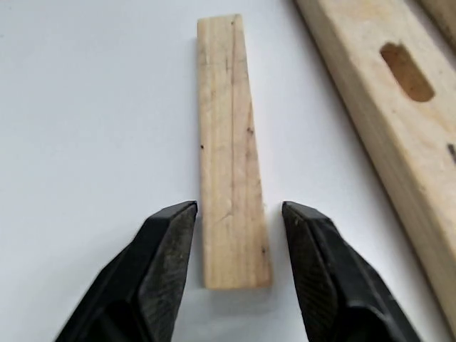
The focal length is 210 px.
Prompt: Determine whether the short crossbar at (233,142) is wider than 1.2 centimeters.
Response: yes

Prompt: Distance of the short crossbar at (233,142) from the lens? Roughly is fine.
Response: 10 centimeters

